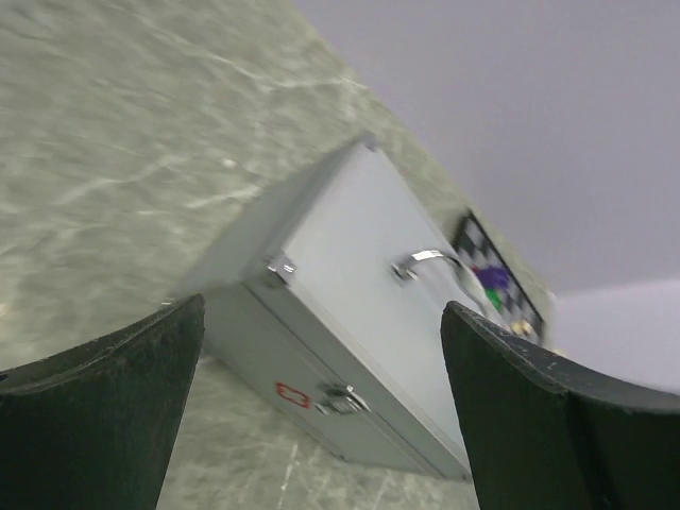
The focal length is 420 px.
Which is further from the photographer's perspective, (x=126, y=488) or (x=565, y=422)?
(x=126, y=488)

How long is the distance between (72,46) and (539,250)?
0.830 m

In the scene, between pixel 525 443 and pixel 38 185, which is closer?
pixel 525 443

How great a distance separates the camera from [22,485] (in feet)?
0.222

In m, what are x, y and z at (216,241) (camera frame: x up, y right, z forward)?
(0.015, -0.114, 0.389)

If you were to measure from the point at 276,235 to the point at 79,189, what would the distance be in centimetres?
17.8

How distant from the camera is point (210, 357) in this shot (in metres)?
0.362

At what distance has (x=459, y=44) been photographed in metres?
0.542

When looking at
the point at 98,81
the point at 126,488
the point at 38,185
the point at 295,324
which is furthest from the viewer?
the point at 98,81

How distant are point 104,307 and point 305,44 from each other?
1.357 ft

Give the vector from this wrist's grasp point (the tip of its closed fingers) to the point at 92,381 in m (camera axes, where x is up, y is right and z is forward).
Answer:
(-0.007, -0.043, -0.067)

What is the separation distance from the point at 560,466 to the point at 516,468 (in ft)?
0.061

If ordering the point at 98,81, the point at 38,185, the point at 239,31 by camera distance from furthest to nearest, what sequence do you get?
the point at 239,31 → the point at 98,81 → the point at 38,185

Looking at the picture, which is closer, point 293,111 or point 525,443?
point 525,443

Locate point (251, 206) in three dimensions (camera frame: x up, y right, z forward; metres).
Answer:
(0.052, -0.088, 0.422)

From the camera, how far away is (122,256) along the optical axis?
1.079 feet

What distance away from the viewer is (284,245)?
242 mm

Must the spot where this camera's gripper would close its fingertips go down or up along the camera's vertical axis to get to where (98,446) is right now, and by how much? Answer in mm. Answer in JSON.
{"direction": "down", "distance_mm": 21}

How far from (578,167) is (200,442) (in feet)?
2.173

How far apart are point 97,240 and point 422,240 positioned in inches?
10.06

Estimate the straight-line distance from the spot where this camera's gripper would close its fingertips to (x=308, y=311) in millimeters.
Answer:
96

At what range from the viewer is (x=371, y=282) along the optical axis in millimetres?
285

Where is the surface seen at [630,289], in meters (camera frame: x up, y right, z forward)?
(-0.067, 0.617, 0.869)

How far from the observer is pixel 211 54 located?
1.422ft

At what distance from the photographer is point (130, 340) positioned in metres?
0.100

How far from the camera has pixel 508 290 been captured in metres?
0.751

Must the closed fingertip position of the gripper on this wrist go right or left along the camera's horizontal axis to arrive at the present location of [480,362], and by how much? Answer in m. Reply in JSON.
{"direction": "right", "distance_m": 0.043}
